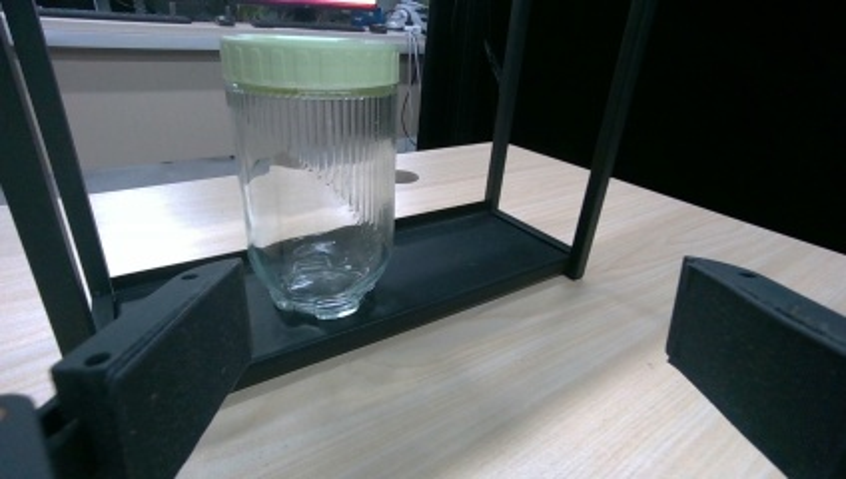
Estimate the camera's range to the jar near [314, 180].
About 18.9 cm.

Grasp planning: width of the jar near [314, 180]?
About 7.3 cm.

